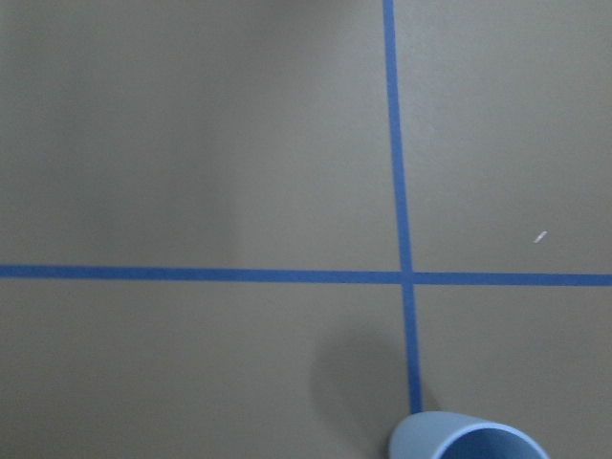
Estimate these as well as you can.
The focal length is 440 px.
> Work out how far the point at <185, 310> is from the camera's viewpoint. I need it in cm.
Roughly 34.2 cm.
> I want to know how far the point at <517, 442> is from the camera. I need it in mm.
Roughly 255 mm from the viewpoint.
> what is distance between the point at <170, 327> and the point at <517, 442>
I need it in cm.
Estimated: 24.4 cm.
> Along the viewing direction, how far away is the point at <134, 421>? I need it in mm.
The depth is 322 mm.
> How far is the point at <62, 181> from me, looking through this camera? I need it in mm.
I'd say 353 mm.
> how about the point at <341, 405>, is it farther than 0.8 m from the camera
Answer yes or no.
no
